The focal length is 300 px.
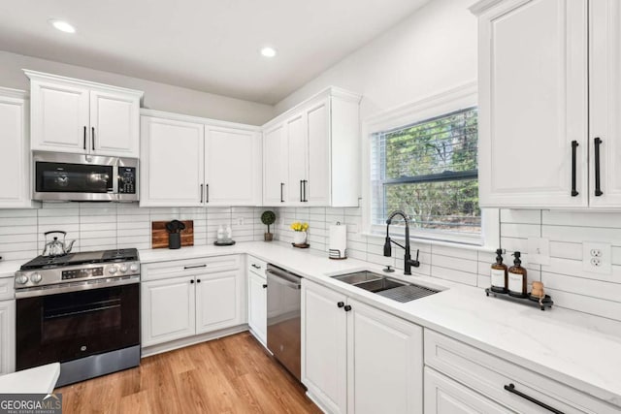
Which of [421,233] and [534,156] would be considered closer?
[534,156]

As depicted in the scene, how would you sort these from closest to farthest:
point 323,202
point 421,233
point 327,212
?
1. point 421,233
2. point 323,202
3. point 327,212

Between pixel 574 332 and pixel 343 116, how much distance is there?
2.02 meters

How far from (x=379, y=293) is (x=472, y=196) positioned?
850 mm

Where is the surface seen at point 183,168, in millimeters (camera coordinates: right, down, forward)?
(-1374, -421, 3205)

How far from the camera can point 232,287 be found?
3146 millimetres

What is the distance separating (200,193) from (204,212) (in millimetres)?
398

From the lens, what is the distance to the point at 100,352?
2.46m

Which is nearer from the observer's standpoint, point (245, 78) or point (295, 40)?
point (295, 40)

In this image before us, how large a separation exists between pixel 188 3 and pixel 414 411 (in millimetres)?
2778

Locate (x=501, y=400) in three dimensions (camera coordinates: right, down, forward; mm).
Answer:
(683, 696, 1059)

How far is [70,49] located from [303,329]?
10.3 ft

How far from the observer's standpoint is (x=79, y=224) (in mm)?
2938

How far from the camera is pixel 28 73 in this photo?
240 cm

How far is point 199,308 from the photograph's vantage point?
2.97m

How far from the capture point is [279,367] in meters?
2.57

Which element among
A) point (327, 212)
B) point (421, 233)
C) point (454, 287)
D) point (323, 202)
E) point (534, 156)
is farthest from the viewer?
point (327, 212)

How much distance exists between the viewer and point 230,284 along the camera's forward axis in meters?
3.13

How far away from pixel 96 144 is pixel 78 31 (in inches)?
35.7

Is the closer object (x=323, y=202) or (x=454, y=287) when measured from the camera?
(x=454, y=287)

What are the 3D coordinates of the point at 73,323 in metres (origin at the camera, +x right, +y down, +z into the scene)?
(-1.91, 0.94, 2.38)

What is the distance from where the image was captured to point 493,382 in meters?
1.08

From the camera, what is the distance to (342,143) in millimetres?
2539
